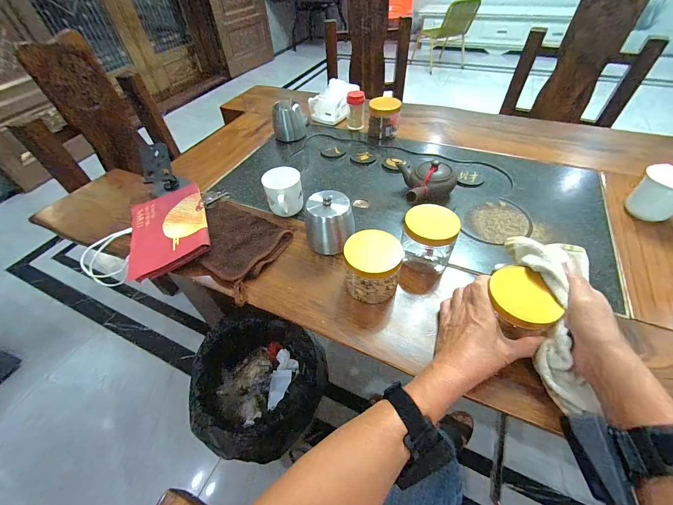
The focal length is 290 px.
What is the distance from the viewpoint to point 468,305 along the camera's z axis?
37.6cm

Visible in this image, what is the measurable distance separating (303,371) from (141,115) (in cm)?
110.3

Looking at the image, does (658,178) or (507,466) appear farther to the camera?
(507,466)

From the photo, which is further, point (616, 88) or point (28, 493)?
point (616, 88)

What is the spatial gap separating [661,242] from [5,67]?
9.984 ft

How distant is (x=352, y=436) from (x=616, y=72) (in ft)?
4.791

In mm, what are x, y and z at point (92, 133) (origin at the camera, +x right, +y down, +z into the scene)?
(-786, -383, 929)

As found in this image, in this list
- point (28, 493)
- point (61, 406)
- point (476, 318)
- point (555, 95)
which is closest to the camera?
point (476, 318)

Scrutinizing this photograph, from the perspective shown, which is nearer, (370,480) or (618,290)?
(370,480)

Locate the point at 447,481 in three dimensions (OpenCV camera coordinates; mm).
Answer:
(157, 325, 409)

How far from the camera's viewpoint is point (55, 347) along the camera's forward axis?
1114mm

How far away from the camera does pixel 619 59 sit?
99.2cm

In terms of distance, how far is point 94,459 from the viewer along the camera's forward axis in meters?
0.872

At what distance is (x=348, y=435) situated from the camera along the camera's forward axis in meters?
0.284

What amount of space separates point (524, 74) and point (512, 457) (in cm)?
138.9

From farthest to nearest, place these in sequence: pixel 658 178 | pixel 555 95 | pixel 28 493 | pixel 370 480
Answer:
pixel 555 95, pixel 28 493, pixel 658 178, pixel 370 480

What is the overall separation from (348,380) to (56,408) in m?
1.008

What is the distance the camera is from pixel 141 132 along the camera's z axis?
3.577ft

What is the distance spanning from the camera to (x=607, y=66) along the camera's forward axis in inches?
40.23

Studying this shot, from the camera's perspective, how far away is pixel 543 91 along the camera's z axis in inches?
46.32

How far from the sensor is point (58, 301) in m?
1.390

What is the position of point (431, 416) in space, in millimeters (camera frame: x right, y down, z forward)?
(97, 167, 294)

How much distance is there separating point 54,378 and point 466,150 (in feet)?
5.147
